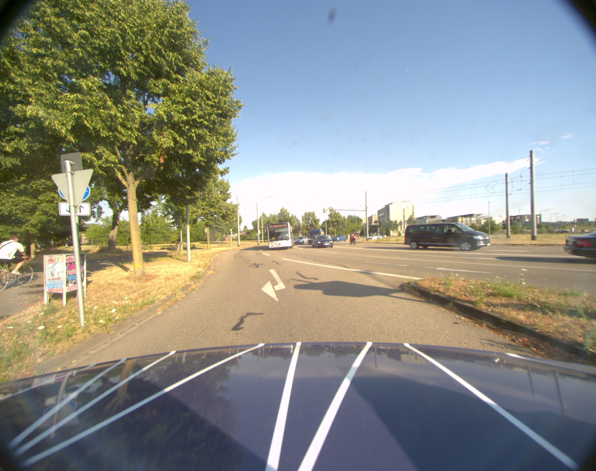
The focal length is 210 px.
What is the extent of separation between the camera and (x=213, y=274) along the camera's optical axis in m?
9.91

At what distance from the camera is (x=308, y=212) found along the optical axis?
63397 millimetres

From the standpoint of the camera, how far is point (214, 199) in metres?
24.4

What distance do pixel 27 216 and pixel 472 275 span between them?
2359 cm

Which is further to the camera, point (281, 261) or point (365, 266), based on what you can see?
point (281, 261)

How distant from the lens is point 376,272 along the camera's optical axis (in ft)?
27.5

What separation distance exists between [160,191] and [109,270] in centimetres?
547

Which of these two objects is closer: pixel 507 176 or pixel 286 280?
pixel 286 280

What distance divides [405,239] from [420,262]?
303 inches

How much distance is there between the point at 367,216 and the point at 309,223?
86.9 feet

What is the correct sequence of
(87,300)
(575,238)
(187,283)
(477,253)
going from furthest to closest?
(477,253), (575,238), (187,283), (87,300)

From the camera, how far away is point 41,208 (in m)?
15.5

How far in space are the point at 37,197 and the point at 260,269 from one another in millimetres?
18627

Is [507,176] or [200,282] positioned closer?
[200,282]

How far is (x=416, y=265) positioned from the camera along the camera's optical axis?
9245 mm

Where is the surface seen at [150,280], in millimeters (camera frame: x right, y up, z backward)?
(-5908, -1680, -8302)

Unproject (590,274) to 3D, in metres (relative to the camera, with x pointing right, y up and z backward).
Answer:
(9.21, -1.14, -6.61)

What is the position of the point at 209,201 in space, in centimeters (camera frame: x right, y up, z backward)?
(-1210, 496, -2829)

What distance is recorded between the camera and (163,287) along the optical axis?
280 inches

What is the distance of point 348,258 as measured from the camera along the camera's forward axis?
42.8ft

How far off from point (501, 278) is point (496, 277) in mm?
115

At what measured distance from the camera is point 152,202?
11.4 m

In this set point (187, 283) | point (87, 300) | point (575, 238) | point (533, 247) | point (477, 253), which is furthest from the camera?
point (533, 247)
